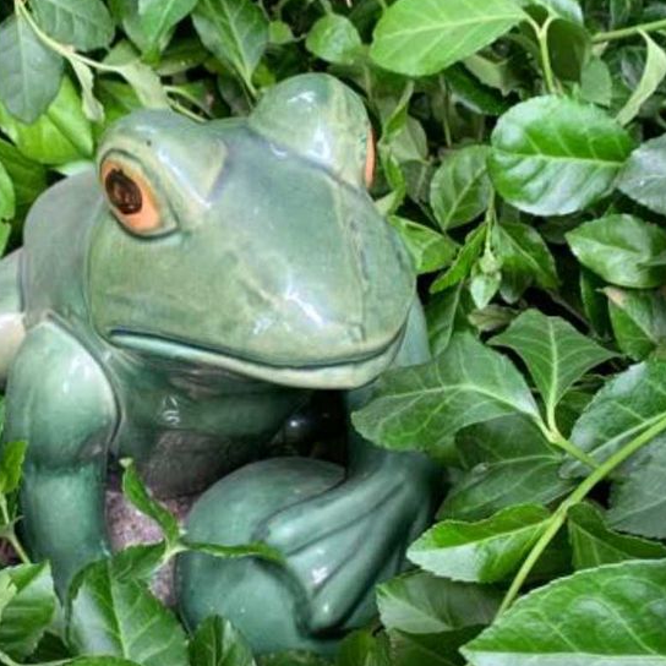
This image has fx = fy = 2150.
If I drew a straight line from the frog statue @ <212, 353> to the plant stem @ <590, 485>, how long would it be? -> Approx. 123 mm
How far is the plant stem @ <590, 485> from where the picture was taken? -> Approx. 591 mm
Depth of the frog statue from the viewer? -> Approx. 643 mm
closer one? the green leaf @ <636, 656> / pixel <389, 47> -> The green leaf @ <636, 656>
